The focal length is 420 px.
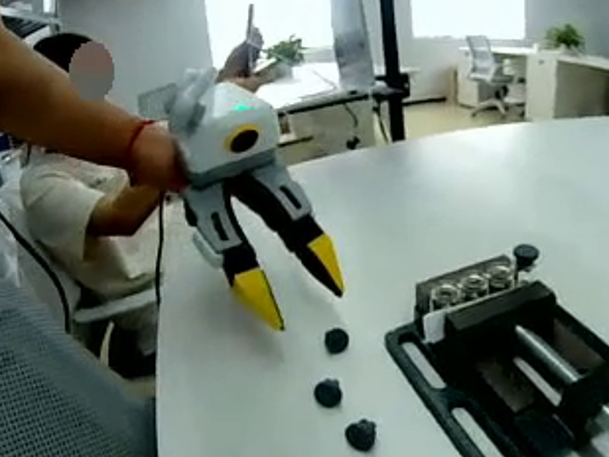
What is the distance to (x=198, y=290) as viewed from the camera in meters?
0.431

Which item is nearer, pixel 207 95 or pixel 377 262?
pixel 207 95

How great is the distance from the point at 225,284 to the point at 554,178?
47.9 centimetres

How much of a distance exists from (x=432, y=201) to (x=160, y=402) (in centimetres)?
39.5

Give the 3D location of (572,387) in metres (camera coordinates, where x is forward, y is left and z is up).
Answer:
(0.174, -0.138, -0.081)

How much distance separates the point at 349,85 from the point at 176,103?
0.626 m

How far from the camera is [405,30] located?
14.796 ft

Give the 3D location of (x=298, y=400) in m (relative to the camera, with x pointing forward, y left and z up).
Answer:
(0.269, 0.008, -0.116)

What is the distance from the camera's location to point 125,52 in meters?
4.107

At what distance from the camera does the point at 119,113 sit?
360 mm

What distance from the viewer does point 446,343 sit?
9.83 inches

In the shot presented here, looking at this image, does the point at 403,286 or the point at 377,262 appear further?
the point at 377,262

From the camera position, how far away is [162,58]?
13.828 ft

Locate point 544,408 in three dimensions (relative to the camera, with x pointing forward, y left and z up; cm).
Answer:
(18.7, -13.0, -9.9)

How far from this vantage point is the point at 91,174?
2.901 feet

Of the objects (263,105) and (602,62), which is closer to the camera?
(263,105)

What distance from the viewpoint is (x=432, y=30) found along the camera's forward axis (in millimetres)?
4518

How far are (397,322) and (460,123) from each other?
409.9cm

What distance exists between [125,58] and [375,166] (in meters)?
4.487

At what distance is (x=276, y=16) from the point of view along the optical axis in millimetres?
4177

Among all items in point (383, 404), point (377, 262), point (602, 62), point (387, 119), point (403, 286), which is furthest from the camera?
point (602, 62)

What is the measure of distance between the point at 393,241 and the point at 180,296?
236 millimetres

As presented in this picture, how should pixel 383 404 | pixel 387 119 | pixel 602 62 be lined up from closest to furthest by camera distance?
pixel 383 404, pixel 387 119, pixel 602 62
